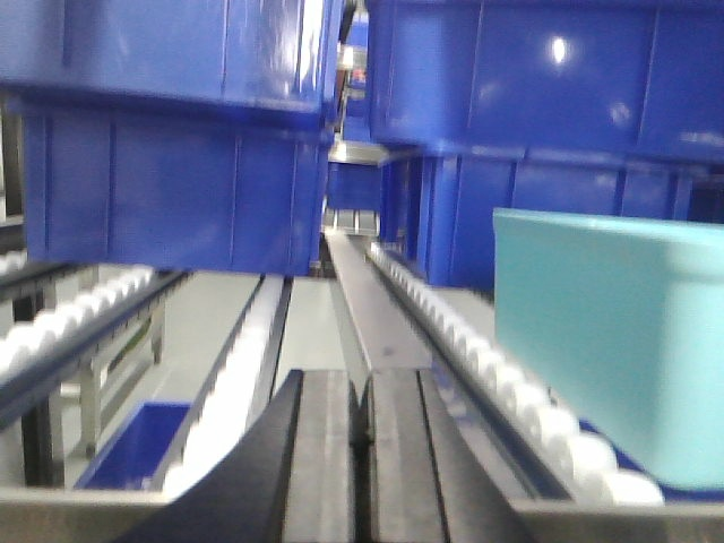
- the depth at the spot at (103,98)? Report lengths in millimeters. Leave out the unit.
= 569
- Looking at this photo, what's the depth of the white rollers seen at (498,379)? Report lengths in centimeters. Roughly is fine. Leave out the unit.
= 37
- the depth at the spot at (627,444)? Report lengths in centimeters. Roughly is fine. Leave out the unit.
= 27
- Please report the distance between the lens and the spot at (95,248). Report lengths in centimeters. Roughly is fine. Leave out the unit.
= 63
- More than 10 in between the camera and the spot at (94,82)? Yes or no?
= Yes
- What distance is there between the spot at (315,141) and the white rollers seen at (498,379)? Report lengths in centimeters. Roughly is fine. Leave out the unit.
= 35
